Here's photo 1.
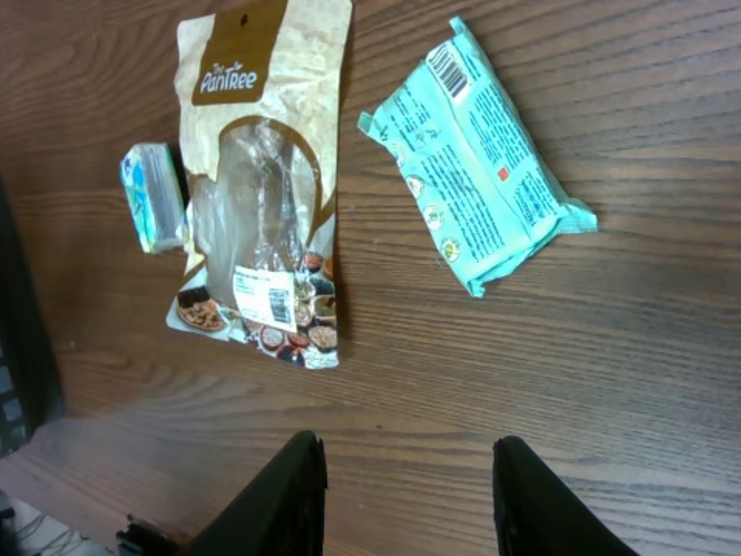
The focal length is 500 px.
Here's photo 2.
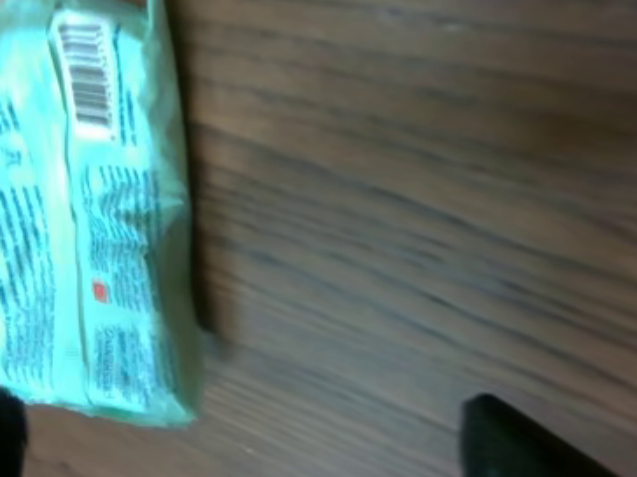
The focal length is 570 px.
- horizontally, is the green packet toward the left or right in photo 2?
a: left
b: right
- a
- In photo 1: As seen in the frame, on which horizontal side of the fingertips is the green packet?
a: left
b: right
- b
